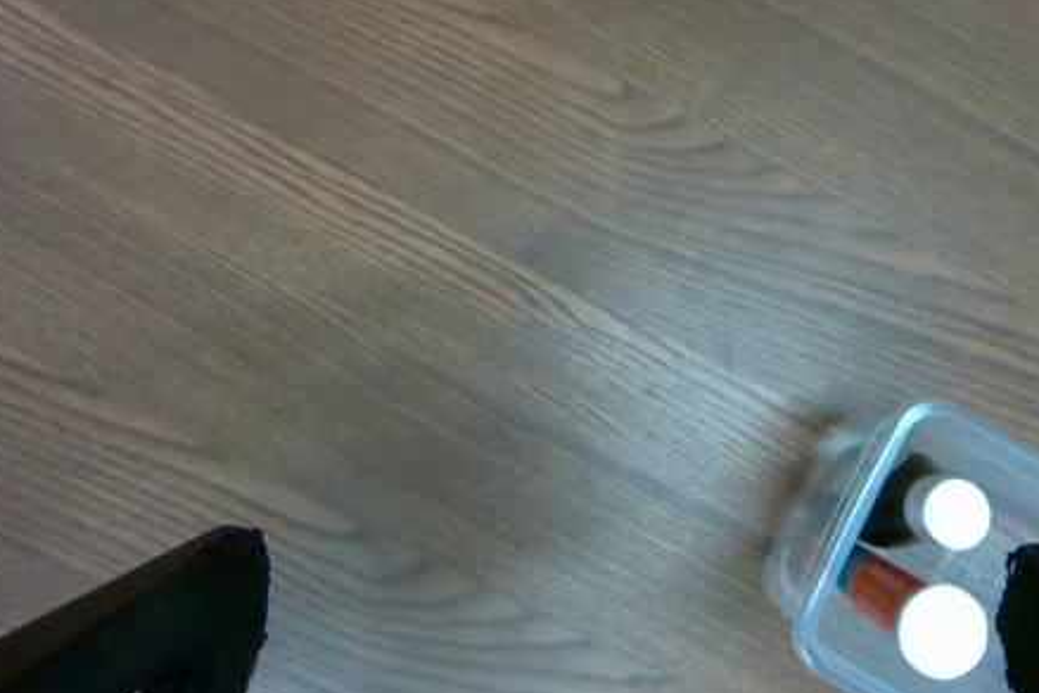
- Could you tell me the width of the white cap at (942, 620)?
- 3.4 centimeters
